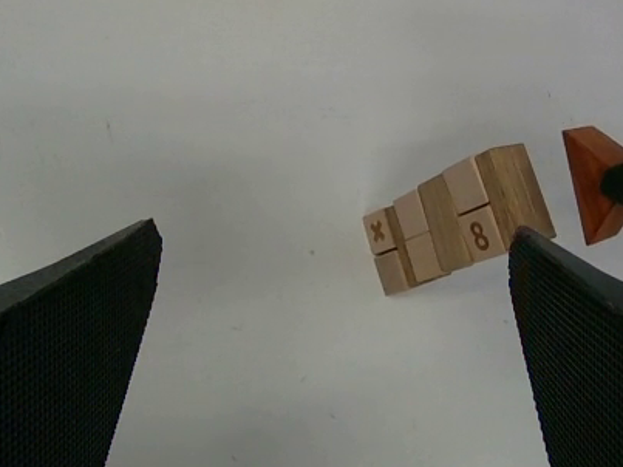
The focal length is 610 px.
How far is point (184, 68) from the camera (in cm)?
43.7
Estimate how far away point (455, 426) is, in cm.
45.2
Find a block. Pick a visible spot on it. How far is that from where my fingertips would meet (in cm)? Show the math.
Where the fingertips would meet: pixel (330, 233), depth ≈ 14.9 cm
Block: pixel (478, 226), depth ≈ 36.5 cm
Forward = object depth − fingertip depth = 36.5 − 14.9 = 21.6 cm
Right of the fingertips ≈ 8.0 cm
Down from the fingertips ≈ 2.1 cm
Straight-line distance = √(forward² + right² + down²) = √(21.6² + 8.0² + 2.1²) = 23.1 cm
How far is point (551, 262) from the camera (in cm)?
11.7
